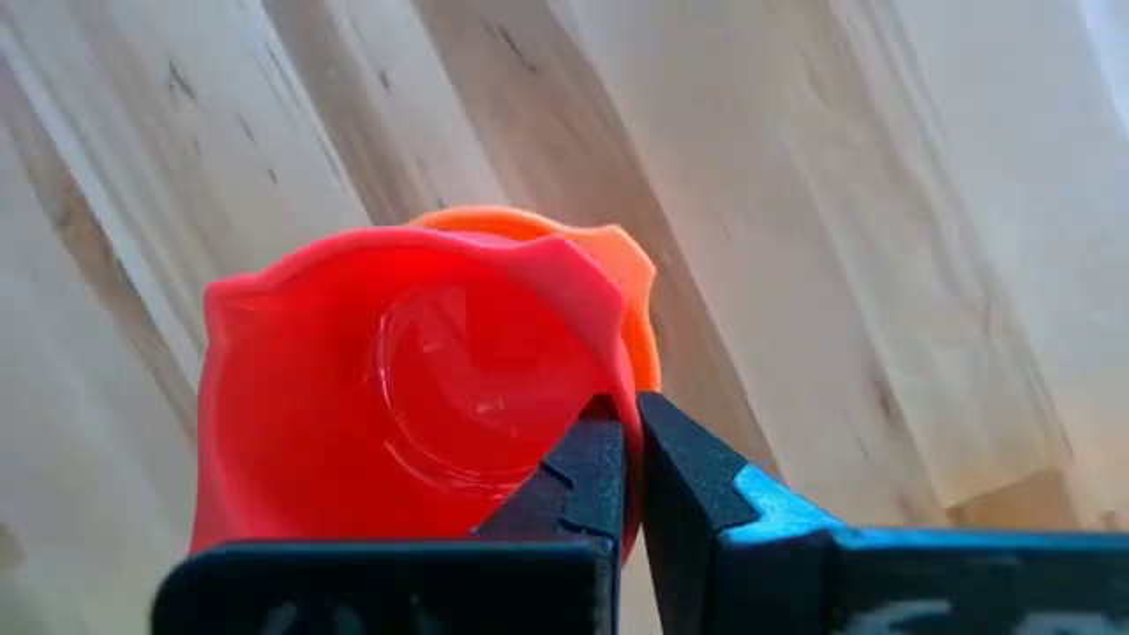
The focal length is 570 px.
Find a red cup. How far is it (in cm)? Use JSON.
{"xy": [417, 351], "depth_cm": 13.3}
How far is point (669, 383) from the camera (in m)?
0.19
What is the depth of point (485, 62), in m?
0.18
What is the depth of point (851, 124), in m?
0.18
